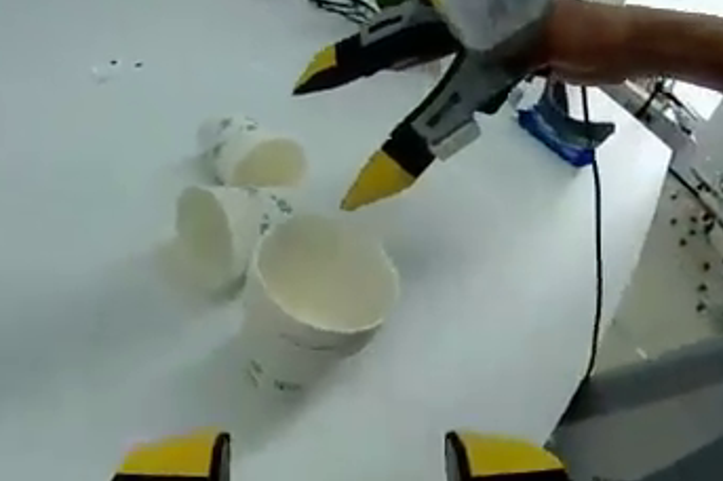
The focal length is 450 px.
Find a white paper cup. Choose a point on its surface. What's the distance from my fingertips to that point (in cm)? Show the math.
Where the fingertips would meet: at (325, 397), depth ≈ 12.4 cm
White paper cup: at (344, 302), depth ≈ 22.6 cm
Forward = object depth - fingertip depth = 22.6 - 12.4 = 10.2 cm
Right of the fingertips ≈ 0.8 cm
Down from the fingertips ≈ -1.1 cm
Distance = √(forward² + right² + down²) = √(10.2² + 0.8² + (-1.1)²) = 10.3 cm
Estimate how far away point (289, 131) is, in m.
0.500
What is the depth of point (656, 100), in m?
2.646
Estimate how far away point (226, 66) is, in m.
0.572
